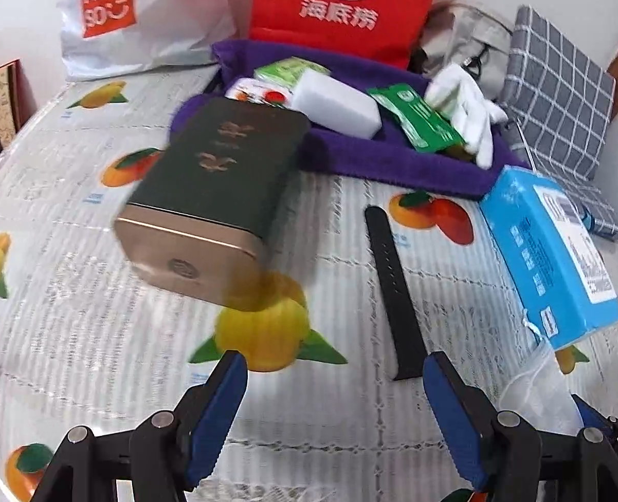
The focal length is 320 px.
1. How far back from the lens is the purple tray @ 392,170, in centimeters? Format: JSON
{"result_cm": 25}
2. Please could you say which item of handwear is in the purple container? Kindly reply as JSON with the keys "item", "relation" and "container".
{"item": "white glove", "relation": "in", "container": "purple container"}
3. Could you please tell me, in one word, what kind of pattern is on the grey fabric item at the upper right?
Checked
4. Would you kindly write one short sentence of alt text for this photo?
A robot gripper faces a table holding a dark box, a black strap, a blue box and a purple container of assorted items.
